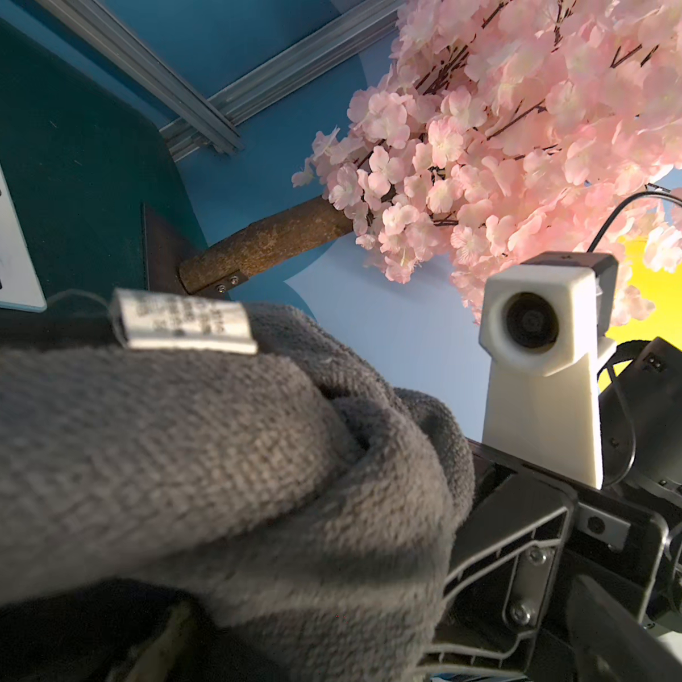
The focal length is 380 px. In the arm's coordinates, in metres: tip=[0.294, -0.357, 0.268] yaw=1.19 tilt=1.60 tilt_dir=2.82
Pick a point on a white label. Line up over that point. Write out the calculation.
White label: pixel (184, 325)
Spot straight below the gripper: left of the image
Error right in the image: about -0.073 m, ignoring height (the point only appears right of the landing spot because of the viewpoint)
Error up in the image: about -0.006 m
Image right, in the arm's axes = (cos(yaw), sin(yaw)) = (cos(1.19), sin(1.19)) = (0.372, 0.928)
Image up, in the arm's axes = (-sin(yaw), cos(yaw)) = (-0.928, 0.372)
Move = error right * image right + error up * image up = -0.073 * (0.372, 0.928) + (-0.006) * (-0.928, 0.372) = (-0.022, -0.070) m
Target = tip + move = (0.294, -0.357) + (-0.022, -0.070) = (0.272, -0.427) m
Distance to move = sqrt((-0.022)^2 + (-0.070)^2) = 0.073 m
Lined up before moving (within 0.02 m)? 0.073 >= 0.02, so no
